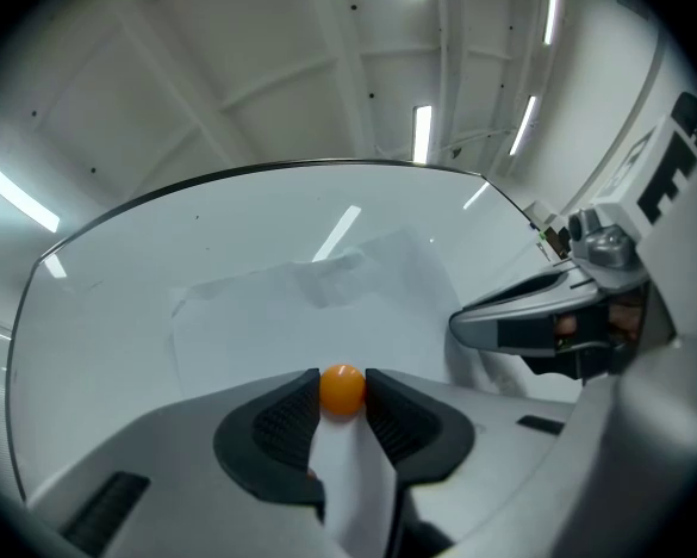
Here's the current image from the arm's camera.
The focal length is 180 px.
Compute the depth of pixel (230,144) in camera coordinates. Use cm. 161.1 centimetres
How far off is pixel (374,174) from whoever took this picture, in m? 0.283 metres
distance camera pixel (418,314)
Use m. 0.144 metres
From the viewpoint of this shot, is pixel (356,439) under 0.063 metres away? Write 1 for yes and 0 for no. 0
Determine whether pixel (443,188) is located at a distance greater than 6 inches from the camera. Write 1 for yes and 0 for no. 1
